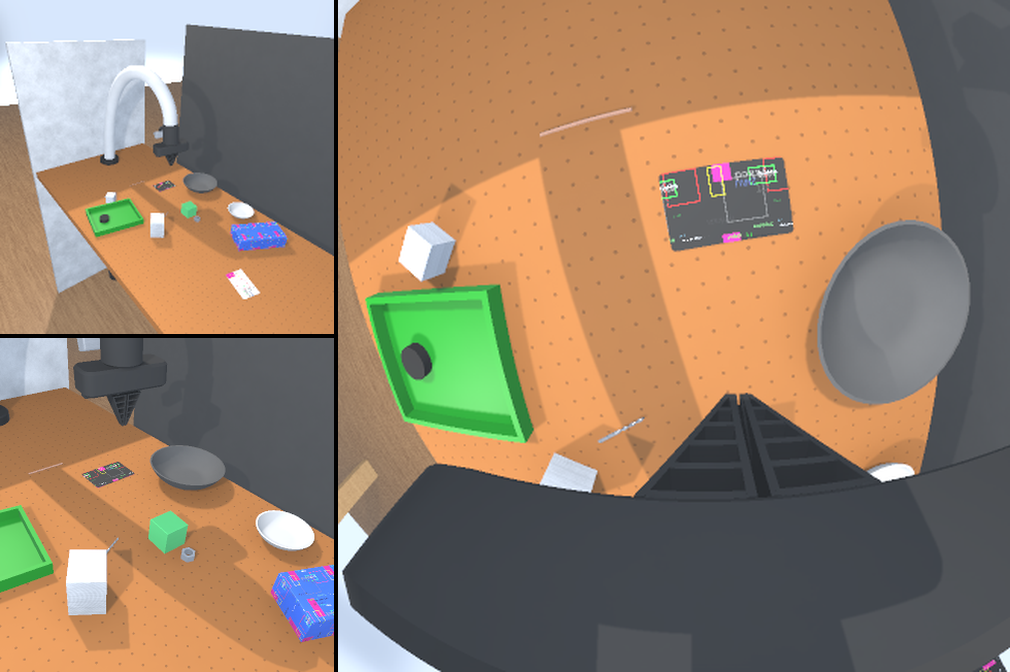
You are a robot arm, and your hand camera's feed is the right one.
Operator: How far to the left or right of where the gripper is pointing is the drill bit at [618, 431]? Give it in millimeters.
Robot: Left: 85mm
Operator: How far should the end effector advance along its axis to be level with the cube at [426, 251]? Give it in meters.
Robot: 0.091m
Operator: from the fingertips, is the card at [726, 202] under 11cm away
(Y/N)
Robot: N
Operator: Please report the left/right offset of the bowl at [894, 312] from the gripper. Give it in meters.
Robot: Right: 0.143m
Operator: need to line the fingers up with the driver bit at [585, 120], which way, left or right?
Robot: Left
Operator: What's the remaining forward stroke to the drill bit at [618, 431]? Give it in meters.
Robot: 0.130m
